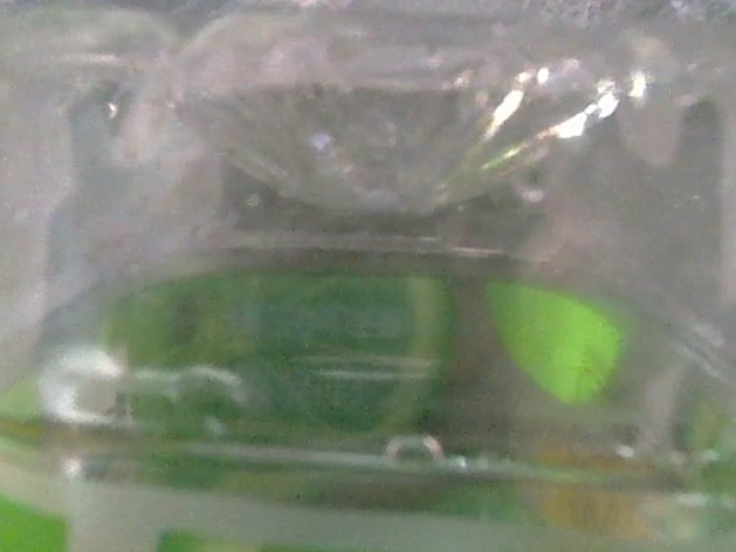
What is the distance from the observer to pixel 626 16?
0.088m

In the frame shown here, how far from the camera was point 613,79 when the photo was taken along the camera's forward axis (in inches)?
3.93

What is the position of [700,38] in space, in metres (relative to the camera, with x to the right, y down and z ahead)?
(0.048, -0.034, 0.096)

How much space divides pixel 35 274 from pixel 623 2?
3.63 inches

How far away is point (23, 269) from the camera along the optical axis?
0.100 m

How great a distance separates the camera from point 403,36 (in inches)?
3.97

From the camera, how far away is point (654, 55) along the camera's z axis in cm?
9.8

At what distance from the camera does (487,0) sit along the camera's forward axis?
0.291ft

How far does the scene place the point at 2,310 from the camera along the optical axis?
0.101m

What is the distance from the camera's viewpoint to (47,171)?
3.85 inches

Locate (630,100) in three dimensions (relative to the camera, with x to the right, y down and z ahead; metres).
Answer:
(0.039, -0.026, 0.100)

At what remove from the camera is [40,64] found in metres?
0.095

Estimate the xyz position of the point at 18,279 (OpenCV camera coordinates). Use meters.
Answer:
(-0.053, 0.001, 0.100)

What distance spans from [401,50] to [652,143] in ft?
0.132
